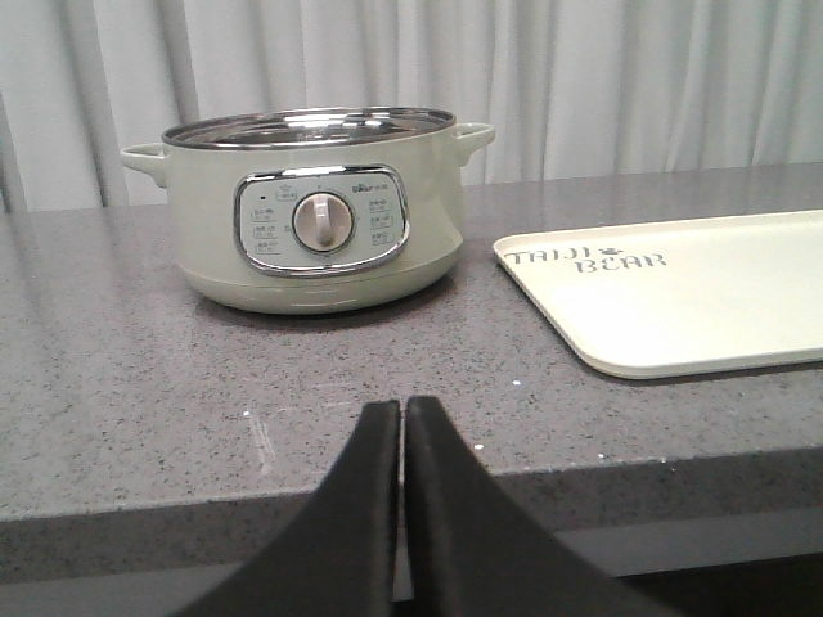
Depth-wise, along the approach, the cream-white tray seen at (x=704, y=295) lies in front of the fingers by 33.1 centimeters.
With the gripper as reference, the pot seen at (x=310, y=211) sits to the left.
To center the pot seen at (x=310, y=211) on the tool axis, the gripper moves 5.1 centimeters to the left and 3.9 centimeters down.
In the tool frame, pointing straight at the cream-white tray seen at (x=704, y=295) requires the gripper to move down.
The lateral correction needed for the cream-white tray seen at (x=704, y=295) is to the right.
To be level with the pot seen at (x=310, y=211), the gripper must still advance 30.4 centimeters.
